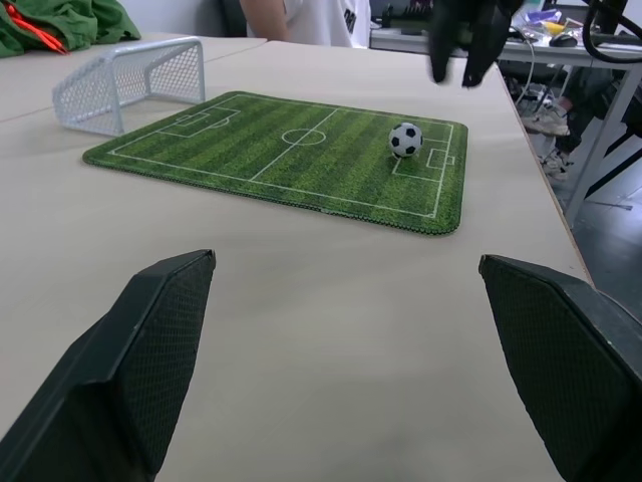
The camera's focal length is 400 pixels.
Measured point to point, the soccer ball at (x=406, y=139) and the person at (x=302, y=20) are 0.923 meters apart.
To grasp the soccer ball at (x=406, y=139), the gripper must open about 0.021 meters.
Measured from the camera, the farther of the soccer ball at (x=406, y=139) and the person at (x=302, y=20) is the person.
